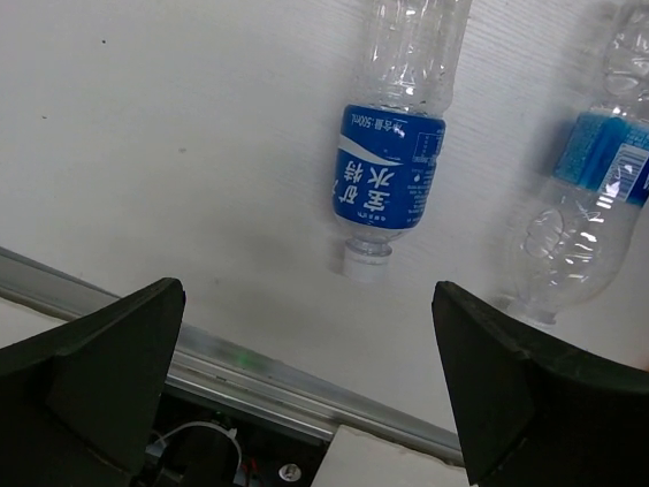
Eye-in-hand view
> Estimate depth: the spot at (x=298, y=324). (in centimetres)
36.7 centimetres
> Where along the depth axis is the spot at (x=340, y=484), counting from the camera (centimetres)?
40.6 centimetres
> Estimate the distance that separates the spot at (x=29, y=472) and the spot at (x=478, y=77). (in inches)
12.5 inches
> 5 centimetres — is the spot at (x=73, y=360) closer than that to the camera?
No
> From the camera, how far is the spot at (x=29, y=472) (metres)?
0.073 metres
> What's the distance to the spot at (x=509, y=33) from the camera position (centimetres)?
29.7 centimetres
